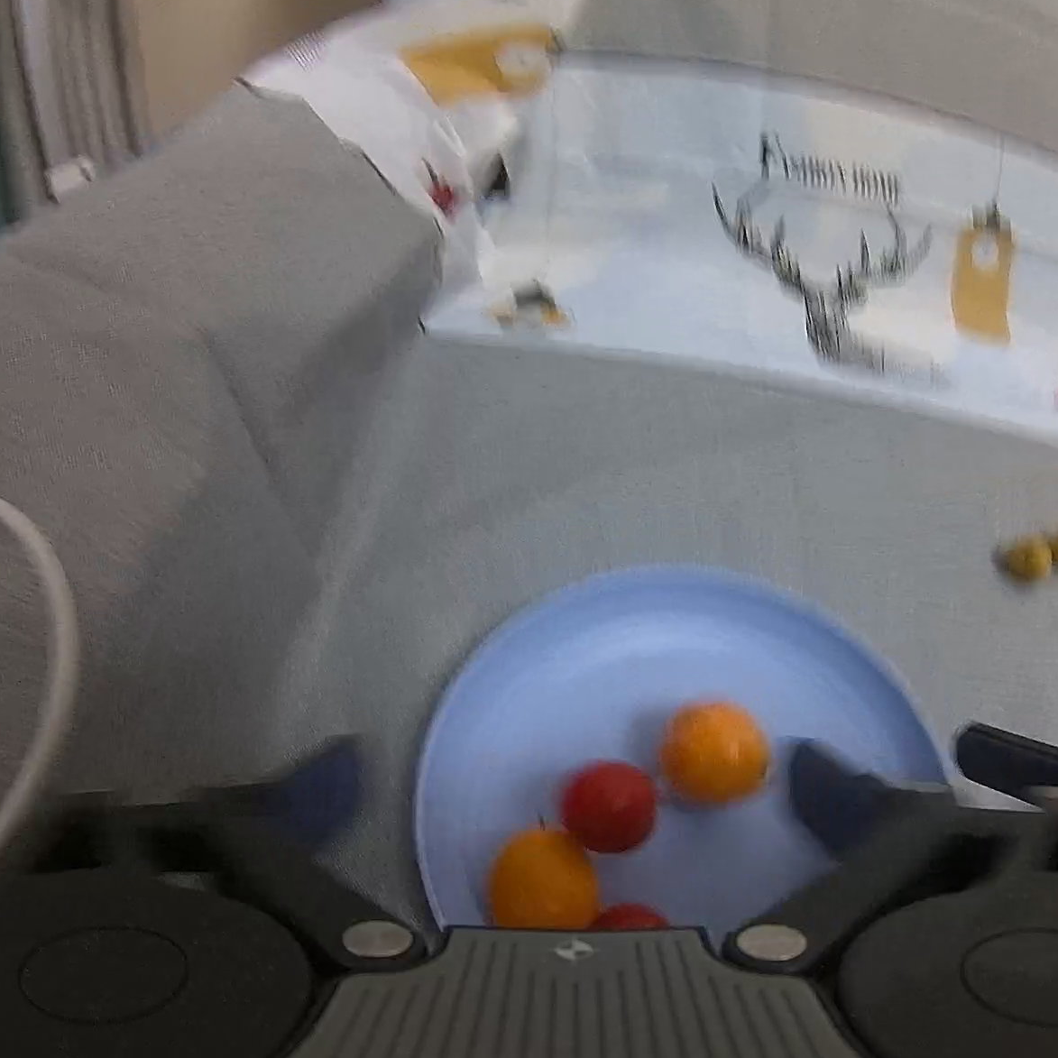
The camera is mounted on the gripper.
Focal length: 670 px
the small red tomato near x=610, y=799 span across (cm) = 2.9
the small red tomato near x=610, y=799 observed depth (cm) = 19.2
